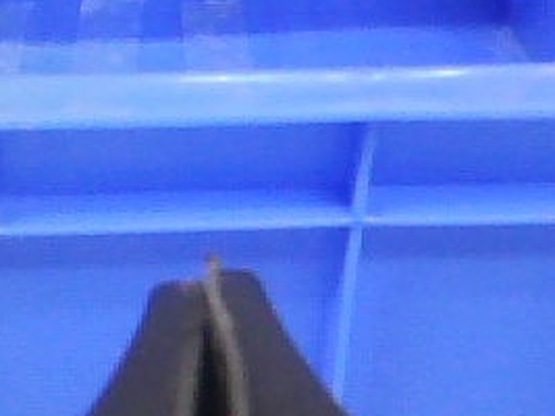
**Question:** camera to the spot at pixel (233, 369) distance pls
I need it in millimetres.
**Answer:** 94 mm

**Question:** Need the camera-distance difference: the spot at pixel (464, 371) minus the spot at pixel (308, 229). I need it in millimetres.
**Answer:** 36 mm

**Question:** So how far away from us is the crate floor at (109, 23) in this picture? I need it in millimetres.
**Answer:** 454 mm

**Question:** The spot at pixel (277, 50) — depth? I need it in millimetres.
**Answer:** 448 mm

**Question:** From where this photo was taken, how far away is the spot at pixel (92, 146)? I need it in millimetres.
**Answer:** 166 mm

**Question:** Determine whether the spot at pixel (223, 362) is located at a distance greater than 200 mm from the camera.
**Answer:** No

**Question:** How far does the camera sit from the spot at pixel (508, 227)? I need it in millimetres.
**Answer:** 192 mm

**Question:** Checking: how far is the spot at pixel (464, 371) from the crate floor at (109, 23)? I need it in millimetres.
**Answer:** 285 mm

